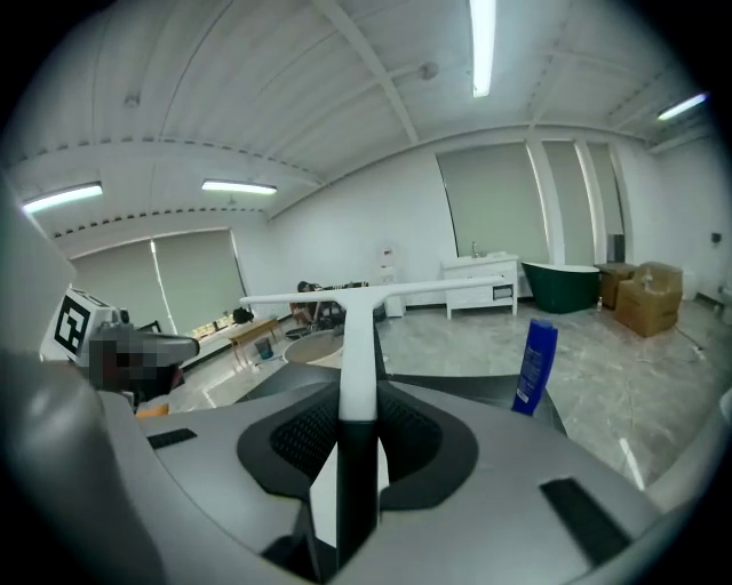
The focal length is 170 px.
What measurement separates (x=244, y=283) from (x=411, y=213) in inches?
143.51

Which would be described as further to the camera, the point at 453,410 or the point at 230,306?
the point at 230,306

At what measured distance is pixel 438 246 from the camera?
2535 millimetres

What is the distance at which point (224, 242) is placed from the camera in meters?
3.03

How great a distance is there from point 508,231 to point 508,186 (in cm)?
68.9

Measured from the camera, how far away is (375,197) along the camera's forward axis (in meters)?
2.73

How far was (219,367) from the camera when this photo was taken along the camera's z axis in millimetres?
2170

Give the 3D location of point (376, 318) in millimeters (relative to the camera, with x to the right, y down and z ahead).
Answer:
(241, 340, 2812)

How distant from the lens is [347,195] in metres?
2.94

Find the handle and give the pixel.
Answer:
(357,367)

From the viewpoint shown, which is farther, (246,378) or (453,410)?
(246,378)

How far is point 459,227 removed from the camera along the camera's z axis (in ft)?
7.77

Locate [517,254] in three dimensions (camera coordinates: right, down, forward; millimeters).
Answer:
(2380, -666, 2081)

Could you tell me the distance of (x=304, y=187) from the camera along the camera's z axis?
309.7 centimetres

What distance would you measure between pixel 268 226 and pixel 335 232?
1.98 meters

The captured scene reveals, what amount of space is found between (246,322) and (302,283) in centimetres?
172.5

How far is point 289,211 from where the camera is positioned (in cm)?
361.0

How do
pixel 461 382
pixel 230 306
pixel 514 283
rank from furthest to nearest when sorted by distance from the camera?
pixel 230 306, pixel 514 283, pixel 461 382
